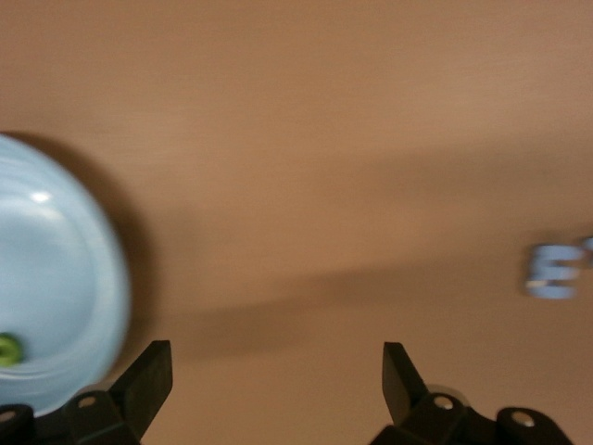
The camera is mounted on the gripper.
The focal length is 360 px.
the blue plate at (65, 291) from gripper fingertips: 17.9 cm
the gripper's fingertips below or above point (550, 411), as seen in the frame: above
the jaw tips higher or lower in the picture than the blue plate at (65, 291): lower
